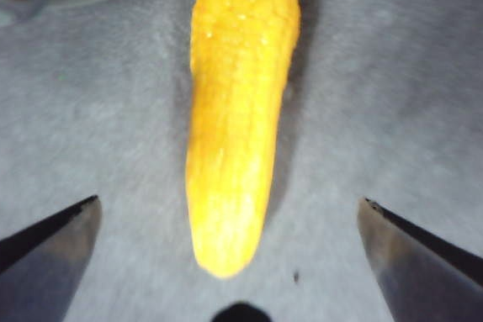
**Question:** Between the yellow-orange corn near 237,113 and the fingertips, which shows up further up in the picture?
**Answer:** The yellow-orange corn near 237,113.

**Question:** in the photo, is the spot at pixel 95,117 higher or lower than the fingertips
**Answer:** Higher.

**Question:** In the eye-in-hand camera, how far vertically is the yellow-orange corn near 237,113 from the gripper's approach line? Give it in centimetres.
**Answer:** 2.7 cm up.

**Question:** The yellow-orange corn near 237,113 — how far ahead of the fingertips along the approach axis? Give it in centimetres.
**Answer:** 2.4 cm.

